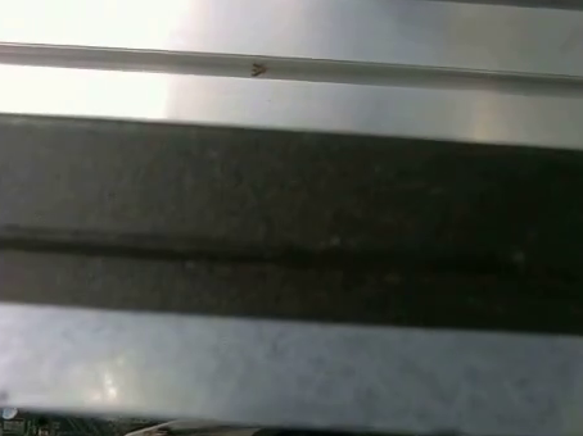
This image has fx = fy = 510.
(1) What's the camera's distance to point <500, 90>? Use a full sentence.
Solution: Along the camera's viewing axis, point <500, 90> is 21.6 cm out.
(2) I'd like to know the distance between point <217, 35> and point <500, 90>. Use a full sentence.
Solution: The vector from point <217, 35> to point <500, 90> has a length of 12.2 cm.
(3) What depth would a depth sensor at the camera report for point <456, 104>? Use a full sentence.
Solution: The depth of point <456, 104> is 21.4 cm.
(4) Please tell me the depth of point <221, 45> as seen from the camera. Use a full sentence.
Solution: The depth of point <221, 45> is 21.2 cm.
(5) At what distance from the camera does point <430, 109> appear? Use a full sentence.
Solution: The range from the camera to point <430, 109> is 21.3 cm.
